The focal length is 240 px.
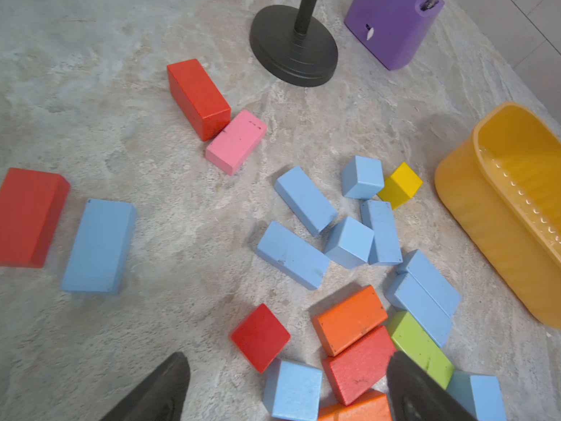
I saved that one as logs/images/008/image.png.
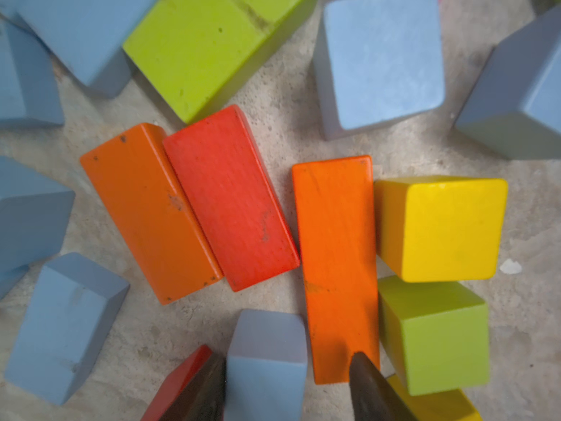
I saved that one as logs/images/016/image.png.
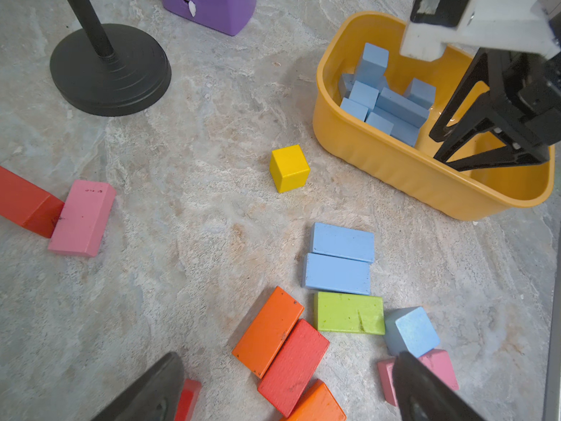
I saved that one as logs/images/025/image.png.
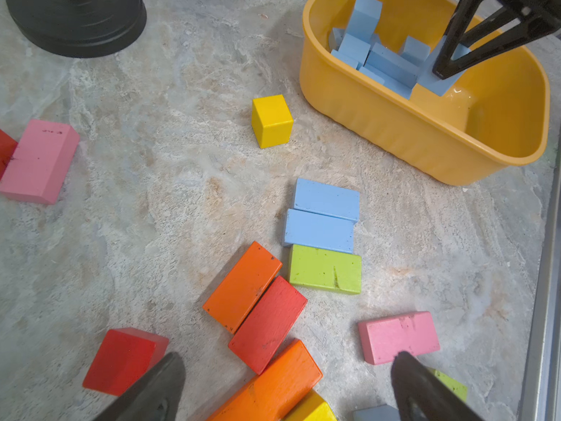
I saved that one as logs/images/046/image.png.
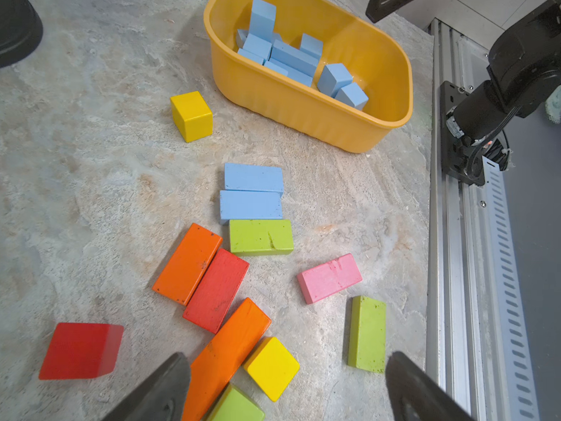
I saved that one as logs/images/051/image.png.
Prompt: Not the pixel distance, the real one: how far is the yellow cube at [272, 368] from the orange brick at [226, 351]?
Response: About 3.6 cm

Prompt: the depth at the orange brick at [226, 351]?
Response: About 17.9 cm

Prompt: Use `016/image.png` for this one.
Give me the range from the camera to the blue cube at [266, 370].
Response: About 8.5 cm

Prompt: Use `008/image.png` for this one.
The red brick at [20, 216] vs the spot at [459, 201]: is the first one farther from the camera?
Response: No

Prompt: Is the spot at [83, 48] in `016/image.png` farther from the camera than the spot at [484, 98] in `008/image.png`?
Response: No

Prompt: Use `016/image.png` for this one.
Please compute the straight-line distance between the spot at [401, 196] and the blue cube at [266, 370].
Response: About 7.2 cm

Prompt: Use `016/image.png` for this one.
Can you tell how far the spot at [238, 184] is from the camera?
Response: About 8.7 cm

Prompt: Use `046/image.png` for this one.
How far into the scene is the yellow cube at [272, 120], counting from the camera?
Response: About 20.9 cm

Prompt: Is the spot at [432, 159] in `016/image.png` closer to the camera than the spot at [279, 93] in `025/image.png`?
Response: Yes

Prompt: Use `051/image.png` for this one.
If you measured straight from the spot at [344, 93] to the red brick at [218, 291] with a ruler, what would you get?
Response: About 25.7 cm

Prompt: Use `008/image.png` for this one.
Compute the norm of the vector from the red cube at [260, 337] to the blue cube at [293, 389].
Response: About 3.6 cm

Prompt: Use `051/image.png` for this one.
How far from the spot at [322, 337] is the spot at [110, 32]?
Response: About 37.0 cm

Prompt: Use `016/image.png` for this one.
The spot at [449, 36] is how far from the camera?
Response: About 8.9 cm

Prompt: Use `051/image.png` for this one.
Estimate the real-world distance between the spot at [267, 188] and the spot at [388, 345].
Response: About 18.6 cm

